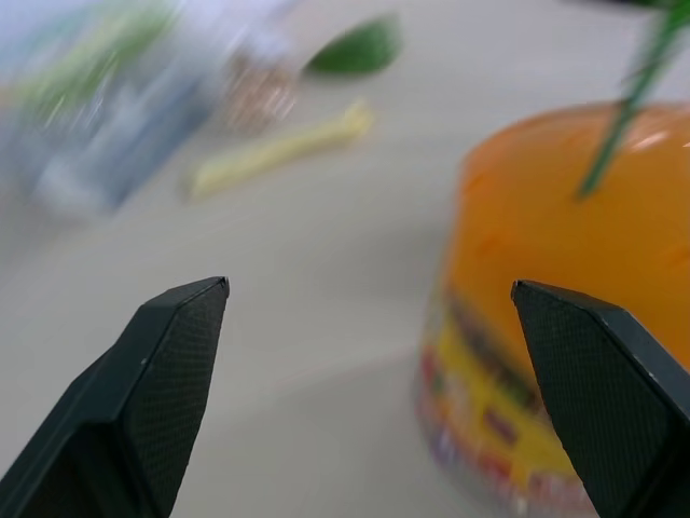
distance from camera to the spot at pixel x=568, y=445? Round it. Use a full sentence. The spot at pixel x=568, y=445 is at a depth of 3 in.
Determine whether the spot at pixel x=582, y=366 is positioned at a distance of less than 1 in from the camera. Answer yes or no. no
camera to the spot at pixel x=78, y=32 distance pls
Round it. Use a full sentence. In this image, the depth of the spot at pixel x=78, y=32 is roughly 19 in.
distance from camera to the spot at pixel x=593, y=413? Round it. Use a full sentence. The spot at pixel x=593, y=413 is at a depth of 3 in.
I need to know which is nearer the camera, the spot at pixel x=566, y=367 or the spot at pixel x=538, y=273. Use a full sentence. From the camera's viewpoint, the closer of the spot at pixel x=566, y=367 and the spot at pixel x=538, y=273 is the spot at pixel x=566, y=367.
